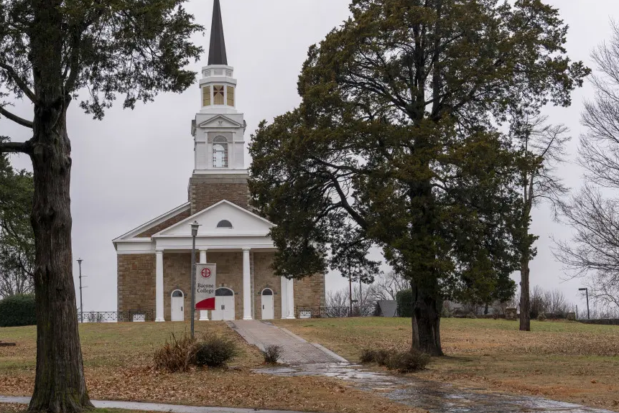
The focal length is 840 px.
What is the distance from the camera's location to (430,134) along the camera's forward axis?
21864mm

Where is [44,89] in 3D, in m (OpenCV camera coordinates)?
(-4.03, -1.78, 12.57)

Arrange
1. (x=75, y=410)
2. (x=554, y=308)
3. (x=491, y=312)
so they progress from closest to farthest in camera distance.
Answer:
(x=75, y=410)
(x=491, y=312)
(x=554, y=308)

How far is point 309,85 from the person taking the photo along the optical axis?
80.8 ft

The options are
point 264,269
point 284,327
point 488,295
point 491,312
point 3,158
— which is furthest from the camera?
point 491,312

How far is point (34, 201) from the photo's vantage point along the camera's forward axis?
1274cm

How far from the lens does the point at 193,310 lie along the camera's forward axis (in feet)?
74.0

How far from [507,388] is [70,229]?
865 centimetres

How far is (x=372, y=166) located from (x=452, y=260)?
11.9 ft

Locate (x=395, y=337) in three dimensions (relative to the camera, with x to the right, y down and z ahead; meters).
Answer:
(3.25, 4.99, 32.14)

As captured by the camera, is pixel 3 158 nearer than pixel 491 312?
Yes

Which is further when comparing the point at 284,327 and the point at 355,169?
the point at 284,327

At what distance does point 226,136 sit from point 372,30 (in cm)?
3523

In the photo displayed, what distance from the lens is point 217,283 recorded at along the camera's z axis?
51987 millimetres

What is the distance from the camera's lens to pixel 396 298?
5015 centimetres

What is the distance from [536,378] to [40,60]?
1191 cm

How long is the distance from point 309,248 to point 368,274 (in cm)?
207

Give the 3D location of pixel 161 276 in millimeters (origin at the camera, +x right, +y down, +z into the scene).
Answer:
(-8873, 4167, 50009)

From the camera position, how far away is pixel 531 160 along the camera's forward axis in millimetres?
22230

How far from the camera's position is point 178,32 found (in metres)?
12.8

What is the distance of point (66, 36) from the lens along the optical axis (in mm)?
11787

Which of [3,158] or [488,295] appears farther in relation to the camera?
[488,295]

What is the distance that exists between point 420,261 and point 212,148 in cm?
3765
